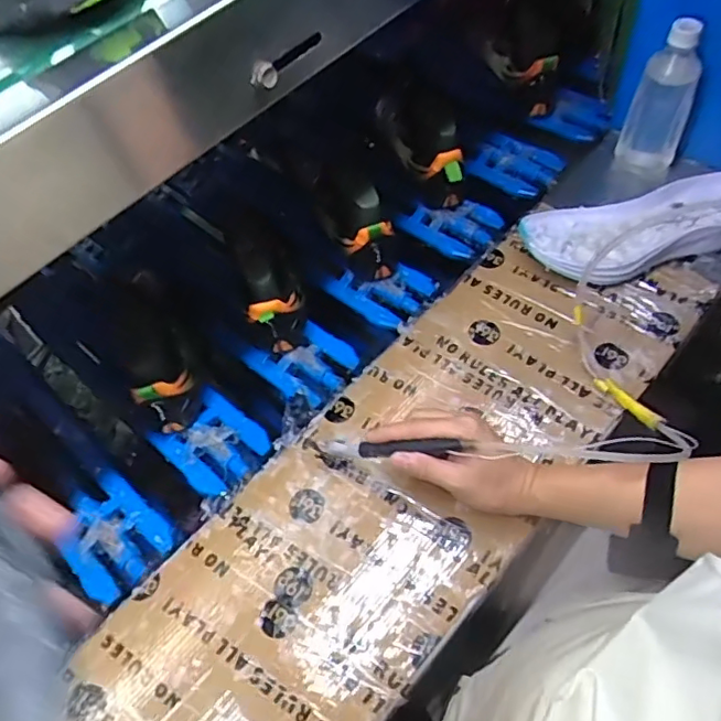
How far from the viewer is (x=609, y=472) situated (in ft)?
1.701

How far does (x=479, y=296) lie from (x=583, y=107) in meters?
0.445

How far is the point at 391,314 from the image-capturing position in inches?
30.53

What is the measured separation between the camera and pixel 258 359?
0.751 metres

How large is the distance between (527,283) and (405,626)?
406 mm

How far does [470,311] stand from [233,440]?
307mm

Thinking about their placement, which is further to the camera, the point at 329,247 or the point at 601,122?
the point at 601,122

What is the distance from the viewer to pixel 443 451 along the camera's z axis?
53.7cm

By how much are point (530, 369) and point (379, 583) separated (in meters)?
0.274

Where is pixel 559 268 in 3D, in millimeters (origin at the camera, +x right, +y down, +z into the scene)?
(224, -104, 703)

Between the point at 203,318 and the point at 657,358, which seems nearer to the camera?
the point at 657,358

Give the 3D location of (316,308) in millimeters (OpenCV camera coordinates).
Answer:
(-55, -66, 788)

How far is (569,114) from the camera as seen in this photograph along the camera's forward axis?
0.958 metres

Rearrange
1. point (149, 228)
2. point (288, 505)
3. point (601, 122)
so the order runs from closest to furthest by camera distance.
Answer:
1. point (288, 505)
2. point (149, 228)
3. point (601, 122)

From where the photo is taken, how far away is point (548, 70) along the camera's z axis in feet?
2.912

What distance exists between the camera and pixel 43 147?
33.82 inches

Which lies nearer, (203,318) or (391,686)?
(391,686)

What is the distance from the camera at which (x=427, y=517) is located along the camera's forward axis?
23.06 inches

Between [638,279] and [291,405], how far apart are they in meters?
0.426

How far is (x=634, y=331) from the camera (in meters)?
0.682

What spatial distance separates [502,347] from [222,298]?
0.373m

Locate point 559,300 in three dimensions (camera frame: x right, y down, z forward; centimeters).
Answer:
(22.8, -6.9, 71.4)

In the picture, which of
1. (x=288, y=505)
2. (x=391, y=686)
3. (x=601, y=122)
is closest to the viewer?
(x=391, y=686)
